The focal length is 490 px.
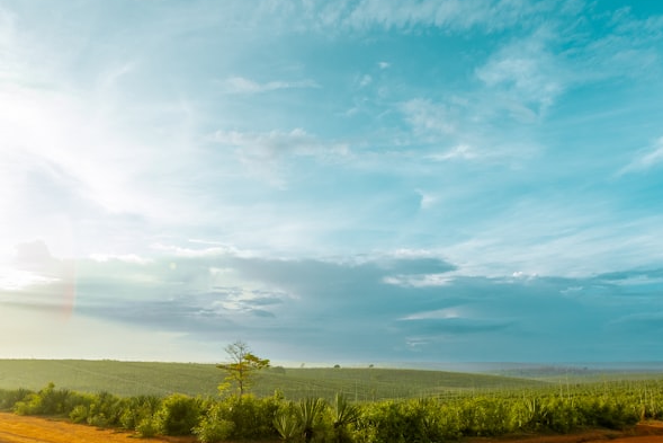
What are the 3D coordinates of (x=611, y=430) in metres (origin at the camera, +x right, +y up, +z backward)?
(11.92, -9.06, -21.16)

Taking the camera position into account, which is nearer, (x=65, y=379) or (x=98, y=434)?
(x=98, y=434)

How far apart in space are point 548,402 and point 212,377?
4603 centimetres

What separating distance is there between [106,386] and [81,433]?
33660 millimetres

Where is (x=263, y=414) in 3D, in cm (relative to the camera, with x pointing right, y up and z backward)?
(-223, -634, -1556)

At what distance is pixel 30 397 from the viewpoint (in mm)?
25542

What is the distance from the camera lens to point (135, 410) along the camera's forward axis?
18661 mm

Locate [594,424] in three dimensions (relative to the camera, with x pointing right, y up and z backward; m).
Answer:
(11.56, -9.11, -21.83)

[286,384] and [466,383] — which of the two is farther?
[466,383]

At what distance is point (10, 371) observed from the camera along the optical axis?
5871 centimetres

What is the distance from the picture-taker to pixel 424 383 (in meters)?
69.9

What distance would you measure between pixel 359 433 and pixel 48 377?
170 ft

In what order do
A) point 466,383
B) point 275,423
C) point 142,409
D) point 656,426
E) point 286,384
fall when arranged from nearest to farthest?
1. point 275,423
2. point 142,409
3. point 656,426
4. point 286,384
5. point 466,383

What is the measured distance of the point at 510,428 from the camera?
58.9 ft

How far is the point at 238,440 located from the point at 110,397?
40.5 feet

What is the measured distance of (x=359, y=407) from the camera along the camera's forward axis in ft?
57.9

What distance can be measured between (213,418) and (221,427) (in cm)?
61

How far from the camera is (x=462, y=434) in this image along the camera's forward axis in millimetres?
16808

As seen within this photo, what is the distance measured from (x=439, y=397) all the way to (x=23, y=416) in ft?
90.1

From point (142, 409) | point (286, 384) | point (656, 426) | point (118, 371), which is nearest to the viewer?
point (142, 409)

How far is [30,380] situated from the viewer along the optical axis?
51.0 metres

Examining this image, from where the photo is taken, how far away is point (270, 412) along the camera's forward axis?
15.7m

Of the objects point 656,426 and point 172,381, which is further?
point 172,381
